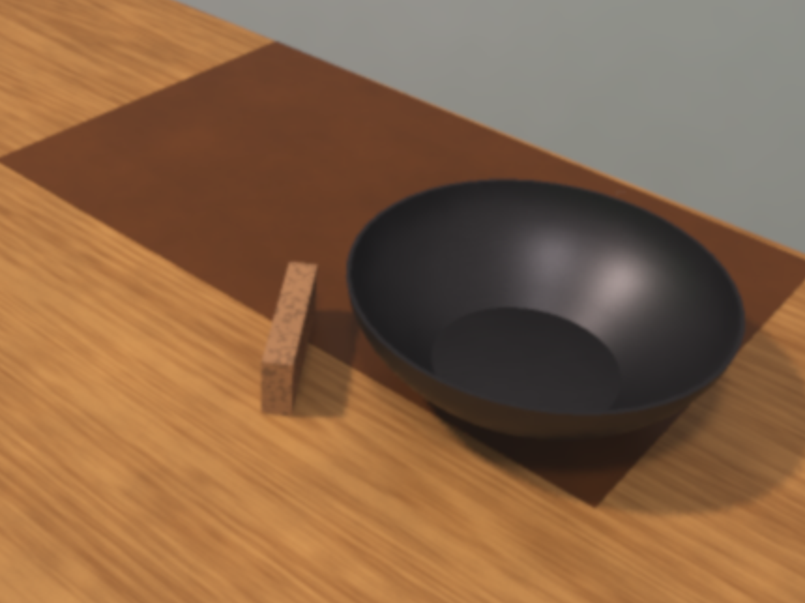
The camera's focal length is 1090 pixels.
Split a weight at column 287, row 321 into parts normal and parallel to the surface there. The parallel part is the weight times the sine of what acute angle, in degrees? 0
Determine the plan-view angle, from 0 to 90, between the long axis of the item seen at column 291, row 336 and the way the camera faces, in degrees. 1
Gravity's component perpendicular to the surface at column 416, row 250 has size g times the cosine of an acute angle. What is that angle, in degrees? 50
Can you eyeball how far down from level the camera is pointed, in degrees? 36
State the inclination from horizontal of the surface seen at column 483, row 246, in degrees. 46
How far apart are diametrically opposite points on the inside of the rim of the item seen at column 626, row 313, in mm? 142
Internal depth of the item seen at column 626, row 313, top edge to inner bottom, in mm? 40
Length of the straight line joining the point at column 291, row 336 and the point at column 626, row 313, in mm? 139
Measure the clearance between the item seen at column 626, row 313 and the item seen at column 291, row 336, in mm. 20
